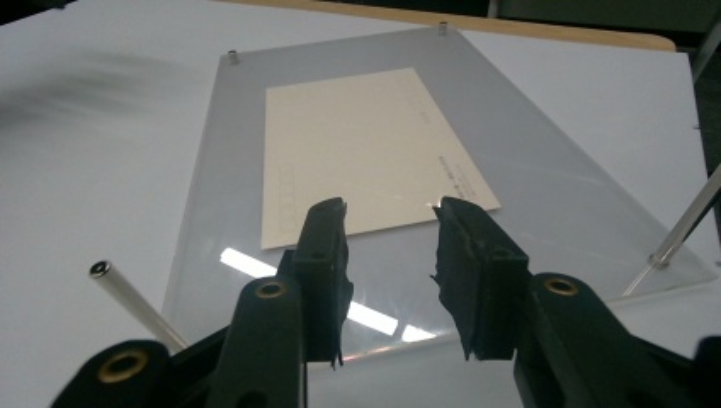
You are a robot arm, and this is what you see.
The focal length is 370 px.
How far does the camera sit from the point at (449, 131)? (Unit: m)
About 0.266 m

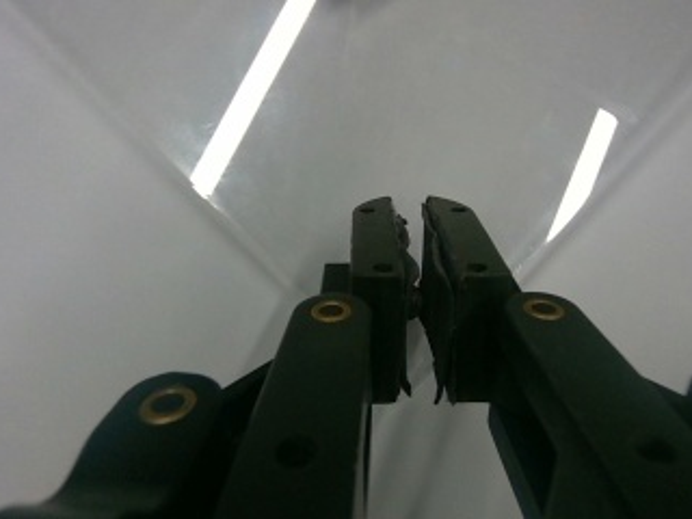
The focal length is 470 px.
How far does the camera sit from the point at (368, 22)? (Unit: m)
About 0.142 m

